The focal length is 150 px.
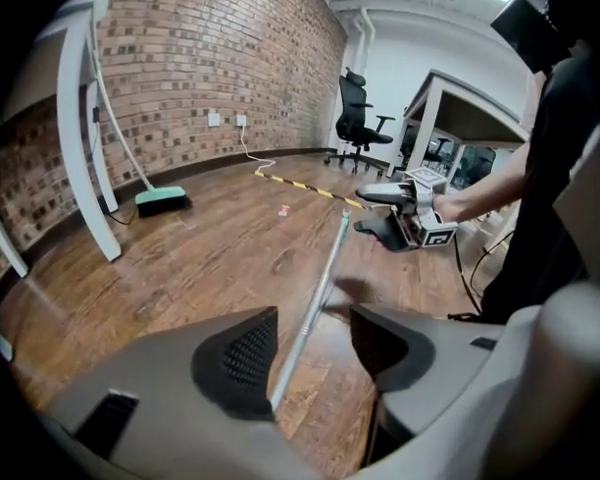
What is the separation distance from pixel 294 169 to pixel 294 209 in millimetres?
695

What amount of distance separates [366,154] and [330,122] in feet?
2.690

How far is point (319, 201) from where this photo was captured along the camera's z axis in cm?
69.1

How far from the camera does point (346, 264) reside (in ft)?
1.267

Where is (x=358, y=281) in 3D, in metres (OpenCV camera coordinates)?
(0.145, 0.104, 0.346)

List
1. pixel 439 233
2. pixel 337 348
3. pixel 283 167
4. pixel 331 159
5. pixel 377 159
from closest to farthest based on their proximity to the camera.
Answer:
pixel 439 233 → pixel 337 348 → pixel 283 167 → pixel 331 159 → pixel 377 159

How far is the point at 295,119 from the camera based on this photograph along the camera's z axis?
1394 millimetres

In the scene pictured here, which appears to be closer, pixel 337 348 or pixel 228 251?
pixel 337 348

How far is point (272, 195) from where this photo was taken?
0.689 m

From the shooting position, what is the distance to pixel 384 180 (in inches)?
51.19

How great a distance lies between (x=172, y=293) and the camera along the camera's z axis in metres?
0.262

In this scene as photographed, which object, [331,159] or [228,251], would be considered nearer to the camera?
[228,251]

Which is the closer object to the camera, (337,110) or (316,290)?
(316,290)

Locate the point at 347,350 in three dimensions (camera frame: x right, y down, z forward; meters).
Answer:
(0.083, 0.199, 0.221)

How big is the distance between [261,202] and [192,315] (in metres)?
0.497

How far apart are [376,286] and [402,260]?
164mm

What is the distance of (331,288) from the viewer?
32.6cm

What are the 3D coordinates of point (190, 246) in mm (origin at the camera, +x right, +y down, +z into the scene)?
(-316, 22, 373)

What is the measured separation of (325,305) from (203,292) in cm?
26.2

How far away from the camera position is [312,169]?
1195 millimetres

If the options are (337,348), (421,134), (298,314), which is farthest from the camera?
(421,134)

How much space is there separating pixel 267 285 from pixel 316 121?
2277 millimetres

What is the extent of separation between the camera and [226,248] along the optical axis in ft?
1.276
